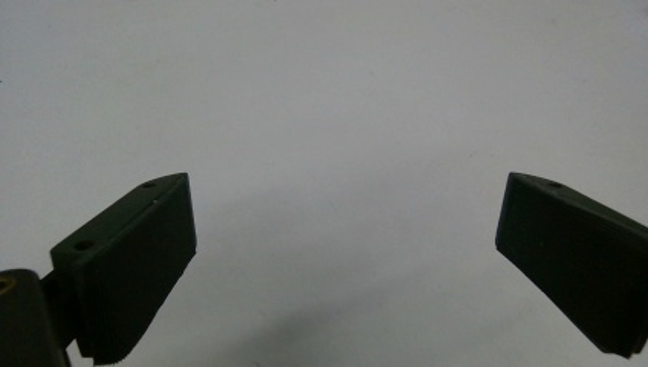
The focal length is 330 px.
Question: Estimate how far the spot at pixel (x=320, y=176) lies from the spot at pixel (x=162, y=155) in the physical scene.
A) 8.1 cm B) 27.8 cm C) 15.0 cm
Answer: A

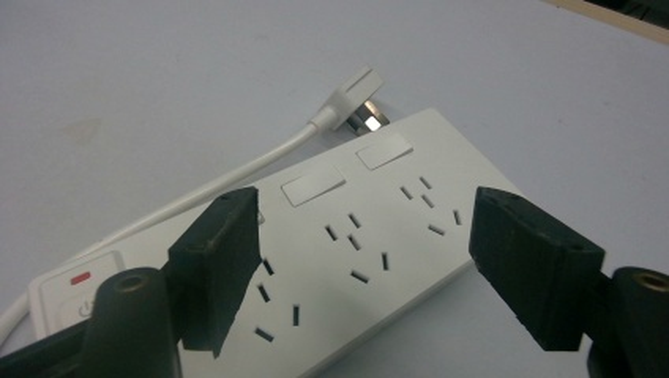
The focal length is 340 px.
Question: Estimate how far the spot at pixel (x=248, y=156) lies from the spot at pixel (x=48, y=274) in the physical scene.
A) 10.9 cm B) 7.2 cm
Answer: A

